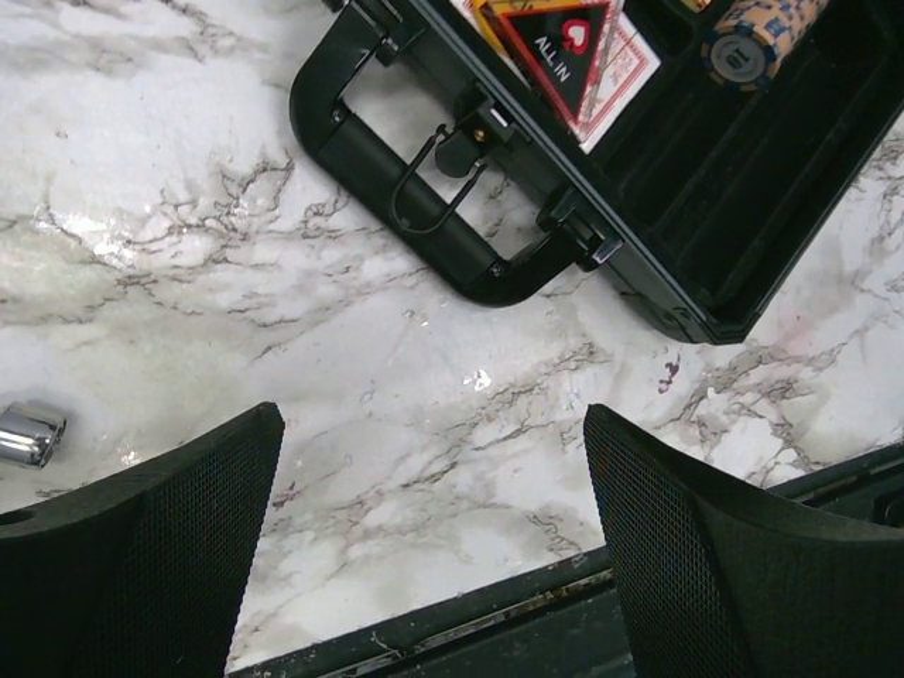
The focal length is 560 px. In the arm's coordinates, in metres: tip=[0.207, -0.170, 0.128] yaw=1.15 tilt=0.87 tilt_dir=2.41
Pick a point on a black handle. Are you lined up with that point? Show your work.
Black handle: at (331, 133)
Going straight down, the gripper lands at: (356, 371)
Offset right in the image ≈ -0.014 m
Offset up in the image ≈ 0.101 m
Image right, in the arm's axes = (cos(yaw), sin(yaw)) = (cos(1.15), sin(1.15)) = (0.408, 0.913)
Image up, in the arm's axes = (-sin(yaw), cos(yaw)) = (-0.913, 0.408)
Move = offset right × image right + offset up × image up = -0.014 × (0.408, 0.913) + 0.101 × (-0.913, 0.408) = (-0.098, 0.028) m
Goal = tip + move = (0.207, -0.170) + (-0.098, 0.028) = (0.109, -0.142) m
Length of the move = √((-0.098)² + 0.028²) = 0.102 m
Lined up (within 0.02 m)? 0.102 ≥ 0.02, so no
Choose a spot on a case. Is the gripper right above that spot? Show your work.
Case: at (711, 184)
Going straight down, the gripper lands at: (356, 371)
Offset right in the image ≈ 0.194 m
Offset up in the image ≈ 0.099 m
Image right, in the arm's axes = (cos(yaw), sin(yaw)) = (cos(1.15), sin(1.15)) = (0.408, 0.913)
Image up, in the arm's axes = (-sin(yaw), cos(yaw)) = (-0.913, 0.408)
Move = offset right × image right + offset up × image up = 0.194 × (0.408, 0.913) + 0.099 × (-0.913, 0.408) = (-0.011, 0.218) m
Goal = tip + move = (0.207, -0.170) + (-0.011, 0.218) = (0.196, 0.048) m
Length of the move = √((-0.011)² + 0.218²) = 0.218 m
Lined up (within 0.02 m)? 0.218 ≥ 0.02, so no
